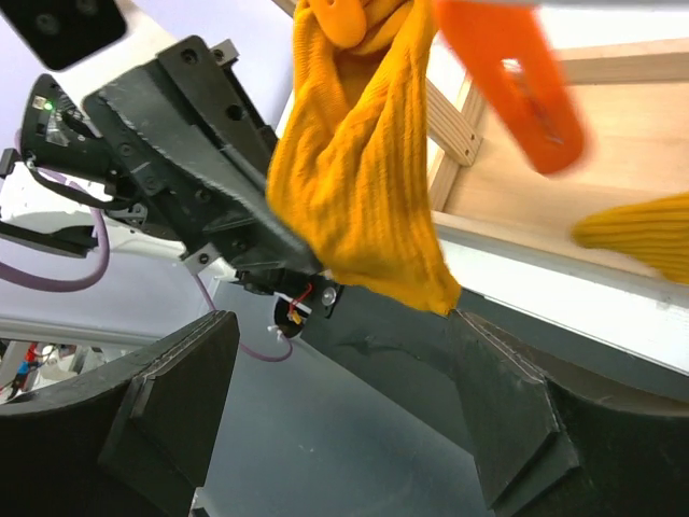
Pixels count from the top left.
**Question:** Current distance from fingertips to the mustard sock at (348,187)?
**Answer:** 4.3 centimeters.

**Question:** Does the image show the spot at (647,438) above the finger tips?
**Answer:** No.

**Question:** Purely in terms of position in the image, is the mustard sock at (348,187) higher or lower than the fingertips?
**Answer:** Higher.

